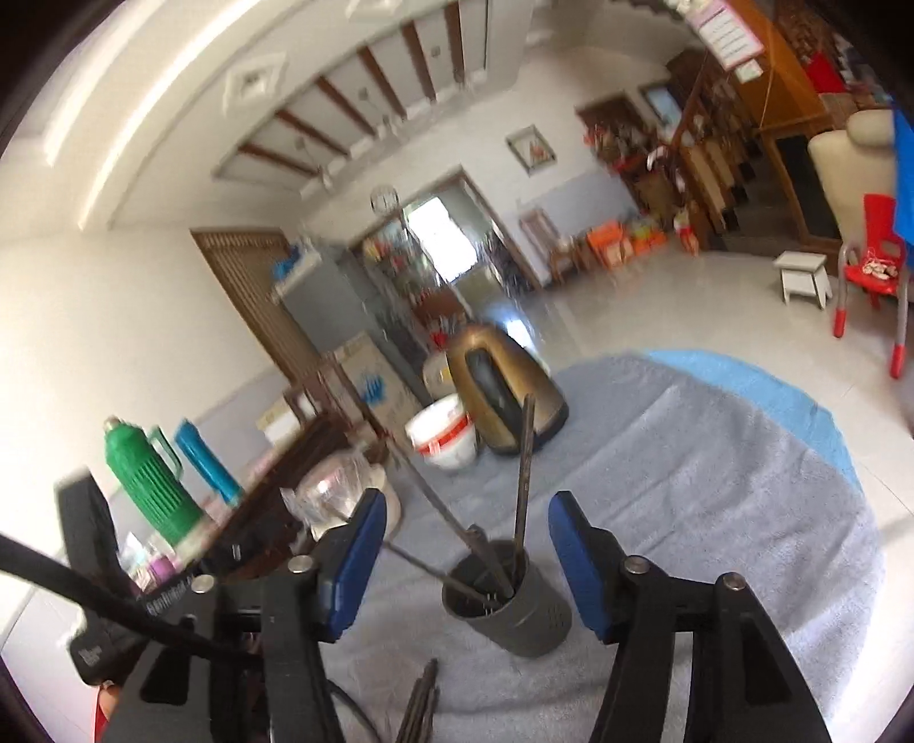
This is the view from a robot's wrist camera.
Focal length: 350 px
Would you mind estimating how wide the kettle near (493, 372) is in cm? Answer: around 13.6 cm
Please estimate the real-world length of the kettle near (493, 372), taking its longest visible dimension. I need it in cm. Answer: around 21.1 cm
